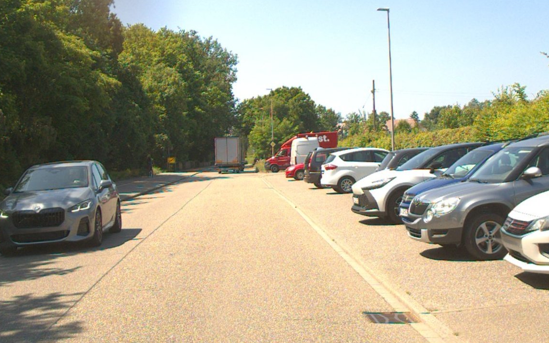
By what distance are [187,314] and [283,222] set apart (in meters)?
10.5

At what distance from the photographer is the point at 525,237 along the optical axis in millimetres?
8671

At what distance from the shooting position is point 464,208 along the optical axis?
10978 millimetres

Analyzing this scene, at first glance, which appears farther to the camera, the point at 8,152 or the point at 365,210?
the point at 8,152

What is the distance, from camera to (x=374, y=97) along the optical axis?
76.4m

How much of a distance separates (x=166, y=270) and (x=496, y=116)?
19.0 m

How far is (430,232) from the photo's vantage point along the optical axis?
11365mm

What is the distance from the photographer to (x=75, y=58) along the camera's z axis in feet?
153

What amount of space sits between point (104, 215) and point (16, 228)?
1.75 meters

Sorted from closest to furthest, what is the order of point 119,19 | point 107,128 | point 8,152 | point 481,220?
1. point 481,220
2. point 8,152
3. point 107,128
4. point 119,19

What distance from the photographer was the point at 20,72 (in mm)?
32692

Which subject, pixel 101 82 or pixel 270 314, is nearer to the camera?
pixel 270 314

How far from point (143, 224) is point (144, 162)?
61871 millimetres

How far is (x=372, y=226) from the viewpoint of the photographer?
1640 centimetres

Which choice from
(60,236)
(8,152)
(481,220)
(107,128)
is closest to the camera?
(481,220)

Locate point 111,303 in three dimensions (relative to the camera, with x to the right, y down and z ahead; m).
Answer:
(-1.75, 1.35, 8.33)

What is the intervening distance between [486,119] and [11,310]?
21981 millimetres

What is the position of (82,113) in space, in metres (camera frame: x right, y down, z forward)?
(-10.69, -3.09, 42.98)

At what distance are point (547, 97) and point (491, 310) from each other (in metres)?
15.9

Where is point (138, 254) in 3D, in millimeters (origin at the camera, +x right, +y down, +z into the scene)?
(-2179, 1265, 12420)

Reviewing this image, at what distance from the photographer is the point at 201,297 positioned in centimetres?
861

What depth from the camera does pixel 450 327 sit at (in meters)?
7.15

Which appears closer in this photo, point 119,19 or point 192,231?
point 192,231
